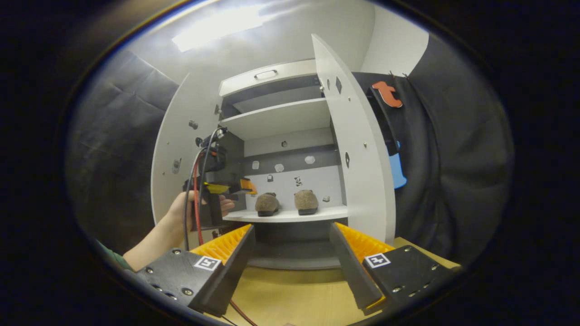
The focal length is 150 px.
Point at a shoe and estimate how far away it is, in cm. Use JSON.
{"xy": [305, 197], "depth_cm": 44.0}
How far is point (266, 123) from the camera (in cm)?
66.4
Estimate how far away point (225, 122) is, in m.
0.606
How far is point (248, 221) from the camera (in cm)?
43.9
